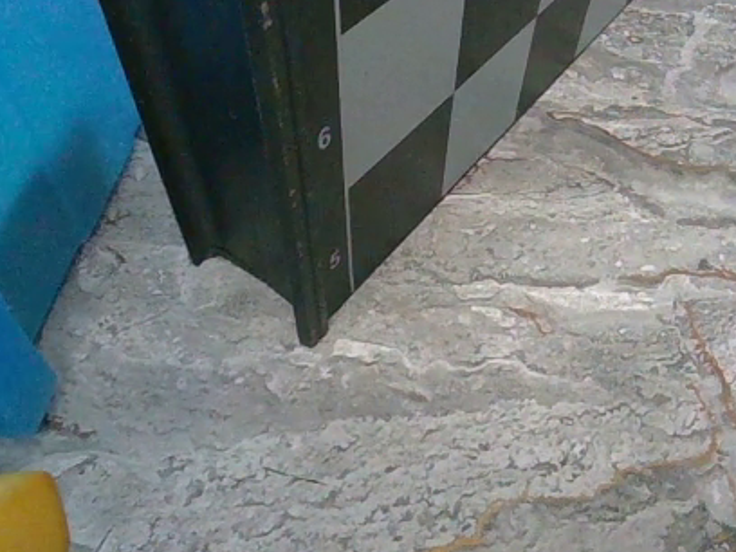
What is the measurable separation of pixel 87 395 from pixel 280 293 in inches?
2.00

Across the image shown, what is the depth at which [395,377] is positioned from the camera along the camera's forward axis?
6.72 inches

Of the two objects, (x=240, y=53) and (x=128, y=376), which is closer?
(x=240, y=53)

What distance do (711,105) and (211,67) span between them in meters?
0.175

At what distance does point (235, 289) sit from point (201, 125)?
57 millimetres

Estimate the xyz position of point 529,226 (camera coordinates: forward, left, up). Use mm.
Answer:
(196, -46, 14)

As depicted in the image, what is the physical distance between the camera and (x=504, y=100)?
19.7cm

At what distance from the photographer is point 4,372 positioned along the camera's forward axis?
0.143 m

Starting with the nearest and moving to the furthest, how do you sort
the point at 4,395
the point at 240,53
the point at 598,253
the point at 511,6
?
the point at 240,53
the point at 4,395
the point at 511,6
the point at 598,253

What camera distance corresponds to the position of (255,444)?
162 millimetres

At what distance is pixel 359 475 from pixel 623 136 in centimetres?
13.3

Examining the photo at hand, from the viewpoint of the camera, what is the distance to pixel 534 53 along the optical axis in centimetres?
19.7

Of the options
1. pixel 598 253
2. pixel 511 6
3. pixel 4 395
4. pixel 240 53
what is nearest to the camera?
pixel 240 53

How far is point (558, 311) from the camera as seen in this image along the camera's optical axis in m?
0.180

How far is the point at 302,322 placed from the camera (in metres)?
0.168

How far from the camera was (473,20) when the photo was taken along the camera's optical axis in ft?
0.506

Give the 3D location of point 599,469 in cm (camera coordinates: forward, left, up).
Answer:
(15.7, -5.2, -4.3)

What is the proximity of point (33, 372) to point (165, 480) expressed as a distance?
3.6 centimetres

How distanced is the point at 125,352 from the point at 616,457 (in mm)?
119

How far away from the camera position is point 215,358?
6.88 inches

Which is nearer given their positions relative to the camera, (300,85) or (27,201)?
(300,85)

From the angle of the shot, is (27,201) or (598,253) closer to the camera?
(27,201)

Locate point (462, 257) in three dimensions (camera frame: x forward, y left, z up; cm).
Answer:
(19.0, -2.6, 0.5)
